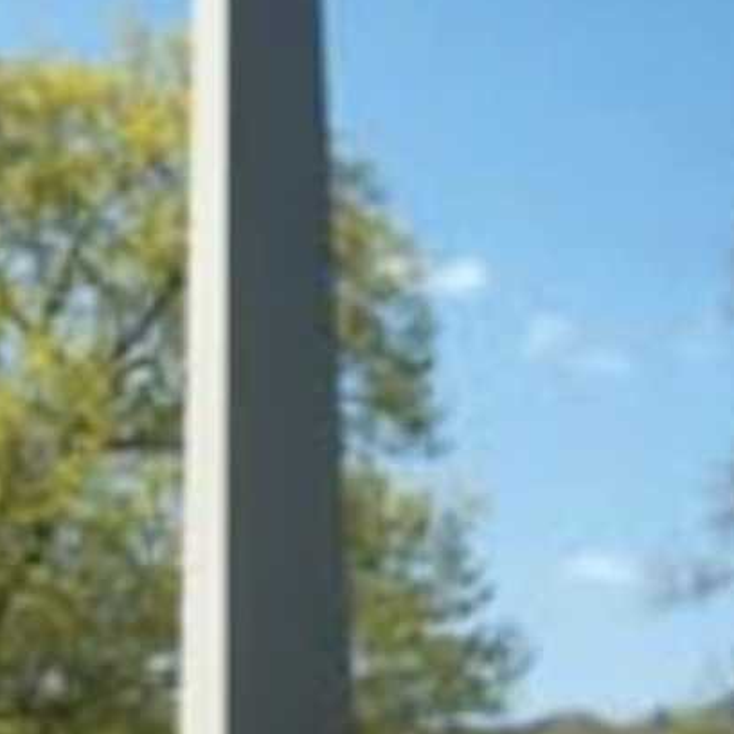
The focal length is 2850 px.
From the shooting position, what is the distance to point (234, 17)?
10.4m

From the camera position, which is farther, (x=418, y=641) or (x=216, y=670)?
(x=418, y=641)

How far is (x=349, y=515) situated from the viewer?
66.6ft

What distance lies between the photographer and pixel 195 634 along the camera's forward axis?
31.5ft

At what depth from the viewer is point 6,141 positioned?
2098 centimetres

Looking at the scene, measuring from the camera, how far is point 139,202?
69.3ft

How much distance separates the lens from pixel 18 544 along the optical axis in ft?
62.5

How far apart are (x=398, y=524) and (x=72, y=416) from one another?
2881 millimetres

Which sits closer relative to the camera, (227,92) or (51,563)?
(227,92)

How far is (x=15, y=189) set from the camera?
2089 centimetres

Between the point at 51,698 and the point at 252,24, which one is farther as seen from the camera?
the point at 51,698

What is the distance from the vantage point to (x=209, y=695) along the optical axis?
30.9 feet

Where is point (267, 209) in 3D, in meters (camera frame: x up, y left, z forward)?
(0.56, 0.36, 10.18)

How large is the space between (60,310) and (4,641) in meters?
2.98

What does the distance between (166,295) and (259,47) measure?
10.4 m

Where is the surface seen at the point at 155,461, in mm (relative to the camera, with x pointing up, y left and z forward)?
(-672, 1504, 20277)

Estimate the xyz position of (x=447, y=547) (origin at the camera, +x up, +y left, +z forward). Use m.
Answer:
(-1.36, -0.60, 21.51)

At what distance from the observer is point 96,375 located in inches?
783

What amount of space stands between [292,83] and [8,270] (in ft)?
35.2

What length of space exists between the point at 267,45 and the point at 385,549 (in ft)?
36.0

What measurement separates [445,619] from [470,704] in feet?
2.12
